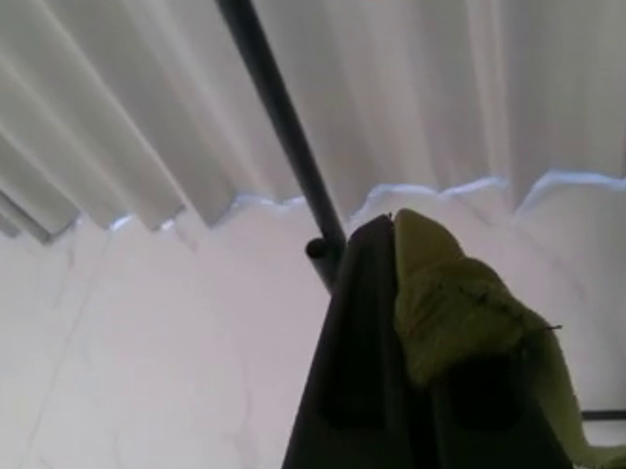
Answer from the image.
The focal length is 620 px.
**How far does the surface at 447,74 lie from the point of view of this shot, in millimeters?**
1223 millimeters or so.

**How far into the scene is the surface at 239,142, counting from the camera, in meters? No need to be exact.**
About 1.47 meters from the camera.

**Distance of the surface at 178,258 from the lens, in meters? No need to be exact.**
Somewhere near 1.65 meters.

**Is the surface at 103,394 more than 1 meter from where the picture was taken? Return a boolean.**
true

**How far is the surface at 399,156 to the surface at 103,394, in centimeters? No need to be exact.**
Looks like 90 centimeters.

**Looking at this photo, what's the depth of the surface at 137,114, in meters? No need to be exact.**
1.37 meters or so.

